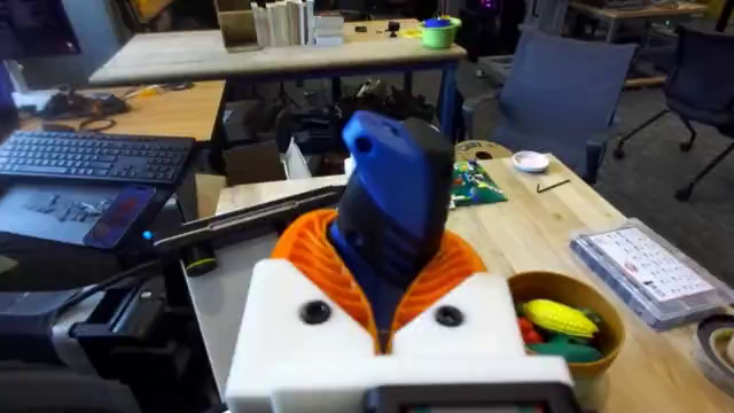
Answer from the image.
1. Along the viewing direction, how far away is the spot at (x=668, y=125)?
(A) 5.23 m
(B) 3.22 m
(B)
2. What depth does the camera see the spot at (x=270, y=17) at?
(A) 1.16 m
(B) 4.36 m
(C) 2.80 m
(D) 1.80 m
(D)
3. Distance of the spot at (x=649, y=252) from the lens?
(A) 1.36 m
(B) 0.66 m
(B)
